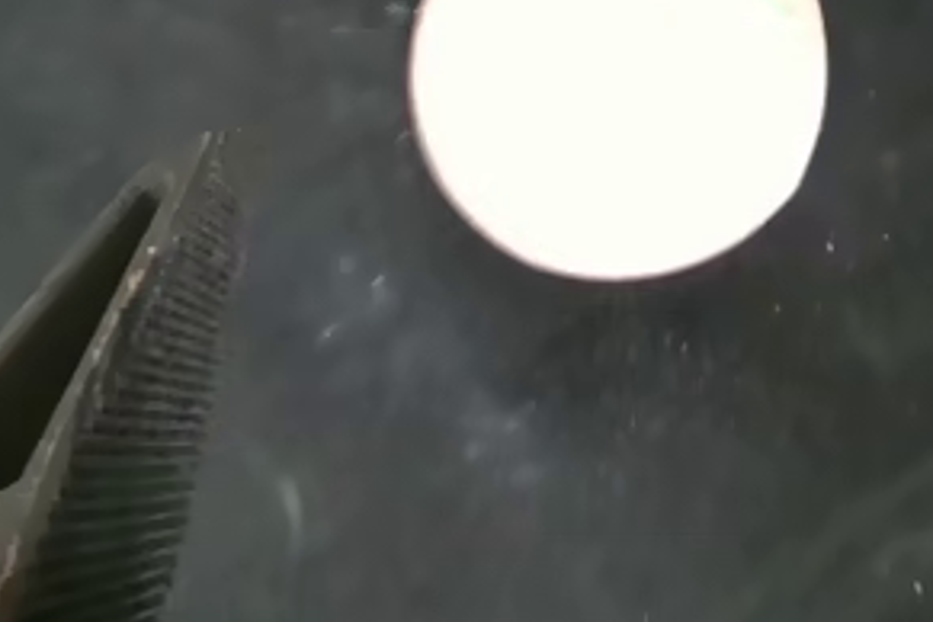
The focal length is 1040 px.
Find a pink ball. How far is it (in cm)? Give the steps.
Location: (620, 75)
Edge pixels: (414, 128), (821, 27)
Apparent span = √((821 - 414)² + (128 - 27)²) = 419 px
Actual span ≈ 6.6 cm
Distance from the camera = focal length × actual span / apparent span = 1040 × 6.6 / 419 = 16.4 cm
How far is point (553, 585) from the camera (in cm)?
22.6
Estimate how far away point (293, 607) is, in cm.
21.4
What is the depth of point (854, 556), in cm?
24.1
